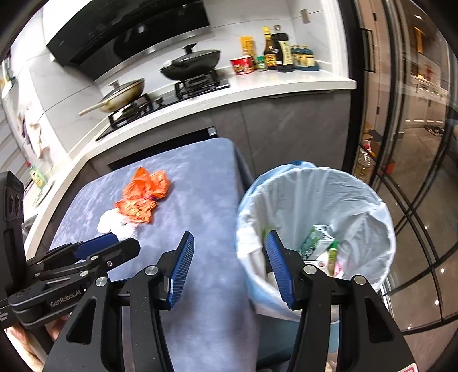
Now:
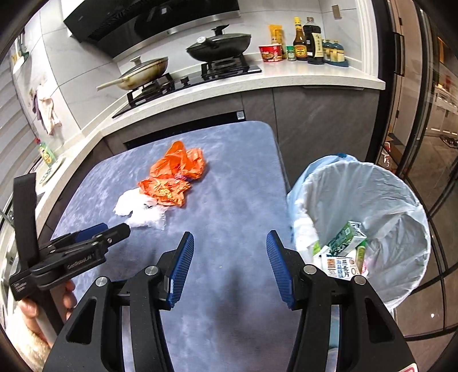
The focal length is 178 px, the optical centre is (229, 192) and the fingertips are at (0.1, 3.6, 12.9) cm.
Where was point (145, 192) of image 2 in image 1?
[120, 212]
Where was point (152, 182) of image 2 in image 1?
[124, 203]
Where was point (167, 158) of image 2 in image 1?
[135, 181]
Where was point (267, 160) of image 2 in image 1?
[223, 176]
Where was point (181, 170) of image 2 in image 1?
[147, 191]
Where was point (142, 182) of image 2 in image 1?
[117, 203]
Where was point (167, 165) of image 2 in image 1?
[136, 188]
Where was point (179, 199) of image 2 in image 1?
[146, 216]
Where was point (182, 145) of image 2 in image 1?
[145, 170]
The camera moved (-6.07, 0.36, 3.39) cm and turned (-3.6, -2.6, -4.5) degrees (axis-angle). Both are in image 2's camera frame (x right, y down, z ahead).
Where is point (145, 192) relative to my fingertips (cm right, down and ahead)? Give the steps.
In image 1: (120, 212)
Lens distortion: too large to triangulate
Estimated depth ≈ 28.0 cm
Right of the camera ≈ -14.5 cm
Down from the camera ≈ -0.1 cm
Offset = (right, down, depth) - fingertips = (-14.5, -0.1, 28.0) - (0.1, 3.6, 12.9) = (-14.6, -3.7, 15.1) cm
Between the fingers? no
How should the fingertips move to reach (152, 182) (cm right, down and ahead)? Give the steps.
In image 1: (124, 203)
Lens distortion: too large to triangulate
Estimated depth ≈ 26.4 cm
Right of the camera ≈ -12.3 cm
Down from the camera ≈ -1.6 cm
Offset = (right, down, depth) - fingertips = (-12.3, -1.6, 26.4) - (0.1, 3.6, 12.9) = (-12.4, -5.2, 13.5) cm
Between the fingers? no
